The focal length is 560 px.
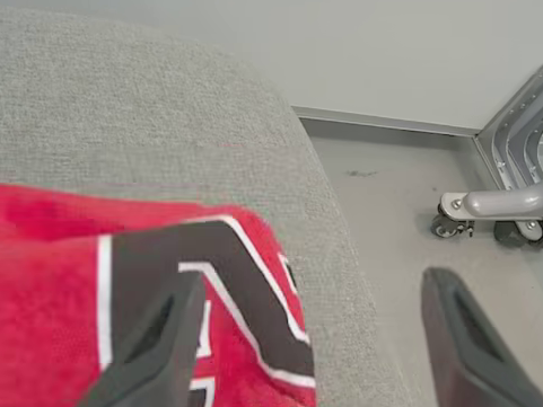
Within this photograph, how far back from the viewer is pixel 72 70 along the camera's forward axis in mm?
272

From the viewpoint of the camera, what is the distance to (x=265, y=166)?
0.278 metres

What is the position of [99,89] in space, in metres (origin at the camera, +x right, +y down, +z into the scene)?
(-0.082, -0.055, 0.269)

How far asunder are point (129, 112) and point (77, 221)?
0.309 ft

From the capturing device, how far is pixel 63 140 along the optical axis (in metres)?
0.243

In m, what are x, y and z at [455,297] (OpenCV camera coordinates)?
(0.032, 0.017, 0.096)

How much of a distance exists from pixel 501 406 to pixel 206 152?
0.208 meters

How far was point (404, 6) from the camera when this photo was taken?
64.5 centimetres

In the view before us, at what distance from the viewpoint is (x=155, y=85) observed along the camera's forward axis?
0.285 meters

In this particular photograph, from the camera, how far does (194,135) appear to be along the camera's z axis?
0.272m

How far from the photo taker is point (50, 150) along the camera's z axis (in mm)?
238

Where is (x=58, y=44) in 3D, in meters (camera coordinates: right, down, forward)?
(-0.106, -0.079, 0.279)

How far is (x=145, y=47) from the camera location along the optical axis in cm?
30.0

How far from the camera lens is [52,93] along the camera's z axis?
0.258m

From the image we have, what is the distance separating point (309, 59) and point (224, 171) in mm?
467
